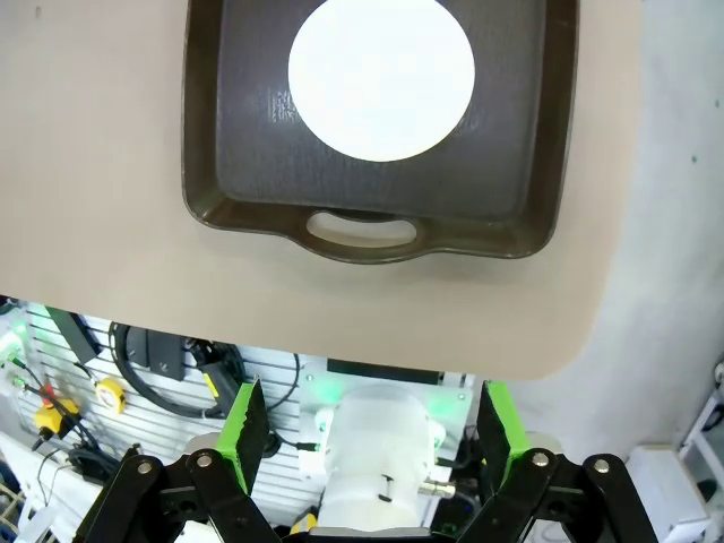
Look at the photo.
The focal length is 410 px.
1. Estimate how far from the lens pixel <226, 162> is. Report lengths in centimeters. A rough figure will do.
31 centimetres
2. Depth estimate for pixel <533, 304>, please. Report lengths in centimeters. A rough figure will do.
33 centimetres
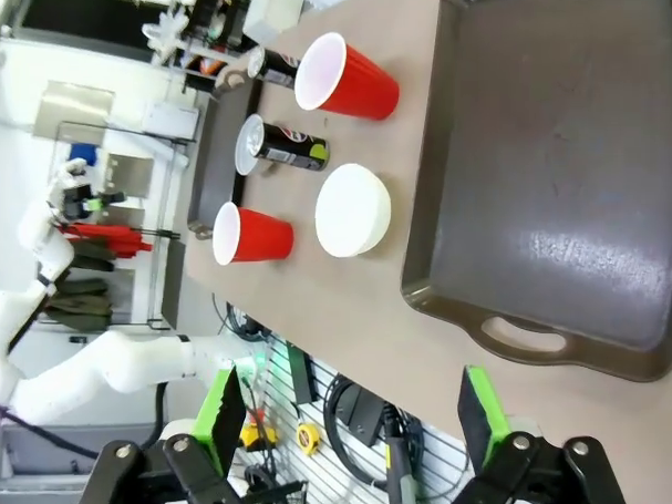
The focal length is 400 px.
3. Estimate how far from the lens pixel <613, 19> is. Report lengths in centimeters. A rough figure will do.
26 centimetres
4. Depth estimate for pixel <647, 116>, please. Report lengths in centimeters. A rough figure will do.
25 centimetres
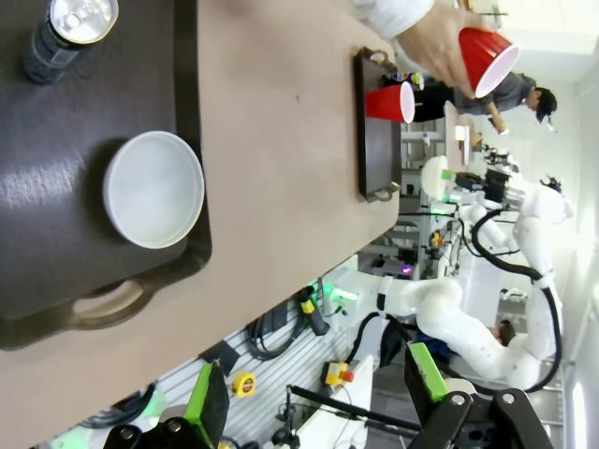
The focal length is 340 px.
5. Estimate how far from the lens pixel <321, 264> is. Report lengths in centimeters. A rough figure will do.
84 centimetres
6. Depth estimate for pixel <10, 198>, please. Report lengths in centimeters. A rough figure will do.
23 centimetres
